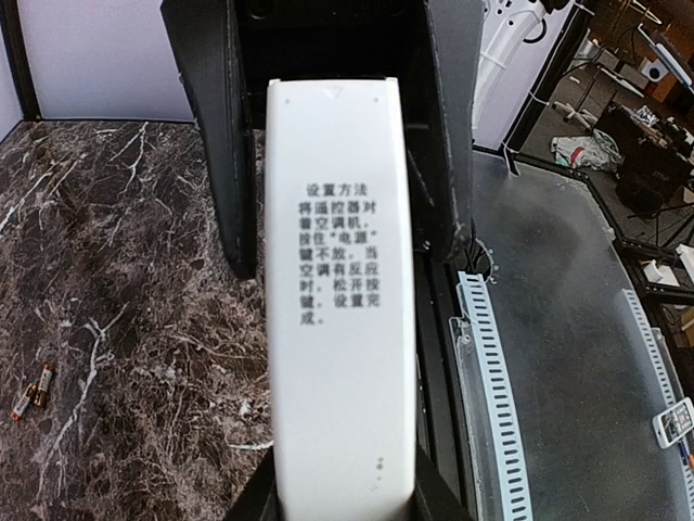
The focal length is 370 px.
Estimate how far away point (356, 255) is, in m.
0.070
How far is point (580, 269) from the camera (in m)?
0.547
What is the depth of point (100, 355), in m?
0.317
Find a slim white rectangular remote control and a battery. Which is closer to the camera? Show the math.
Slim white rectangular remote control: pixel (338, 238), depth ≈ 7.0 cm
Battery: pixel (33, 390), depth ≈ 26.9 cm
Depths: 7.0 < 26.9
Closer to the camera: slim white rectangular remote control
